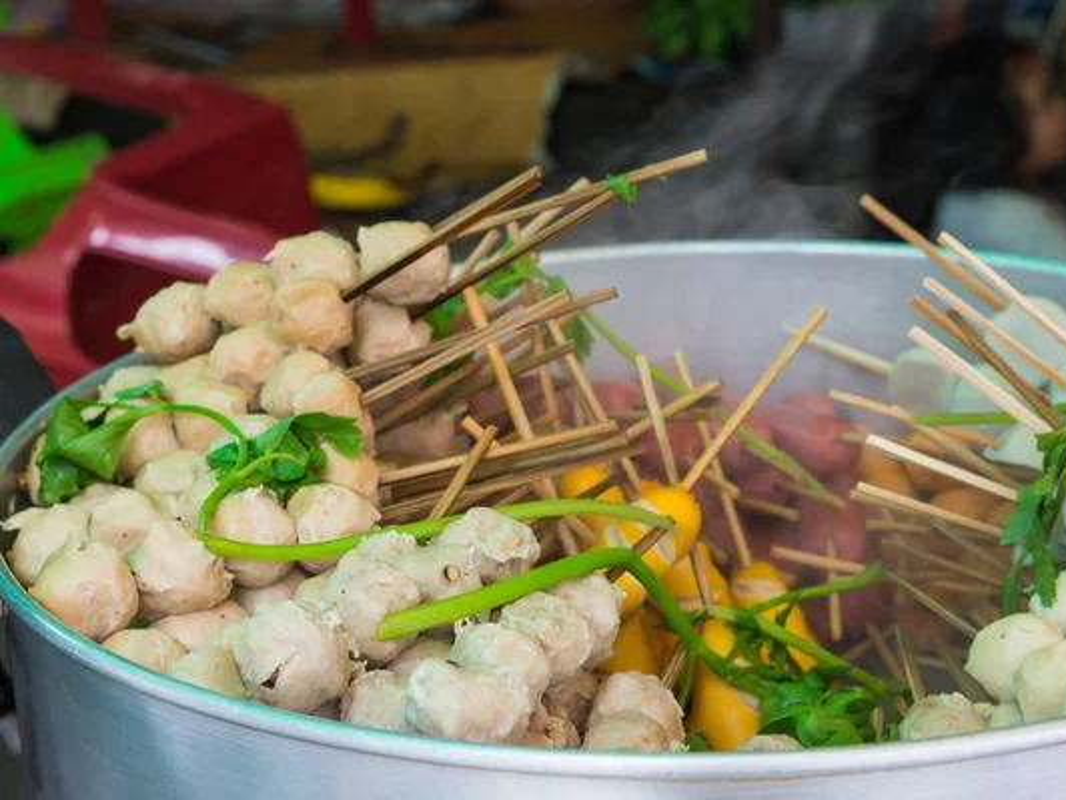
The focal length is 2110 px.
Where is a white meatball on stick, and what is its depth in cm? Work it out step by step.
Location: (87, 588)
Endpoints: (51, 556), (127, 624)
Size in pixels = √((127 - 51)² + (624 - 556)²) = 102 px
Real size ≈ 2.9 cm
Depth = focal length × real size / size in pixels = 2110 × 2.9 / 102 = 60.0 cm
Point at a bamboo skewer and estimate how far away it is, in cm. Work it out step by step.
Location: (594, 189)
Endpoints: (467, 231), (706, 155)
Size in pixels = √((706 - 467)² + (231 - 155)²) = 251 px
Real size ≈ 7.9 cm
Depth = focal length × real size / size in pixels = 2110 × 7.9 / 251 = 66.4 cm
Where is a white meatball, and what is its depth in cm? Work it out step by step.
Location: (465, 704)
Endpoints: (409, 692), (529, 716)
Size in pixels = √((529 - 409)² + (716 - 692)²) = 122 px
Real size ≈ 3.1 cm
Depth = focal length × real size / size in pixels = 2110 × 3.1 / 122 = 53.6 cm
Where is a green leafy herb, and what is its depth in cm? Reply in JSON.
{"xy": [1048, 498], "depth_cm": 65.7}
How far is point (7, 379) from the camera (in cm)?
72.5
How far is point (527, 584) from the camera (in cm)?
58.5
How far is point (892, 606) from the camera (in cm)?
72.1
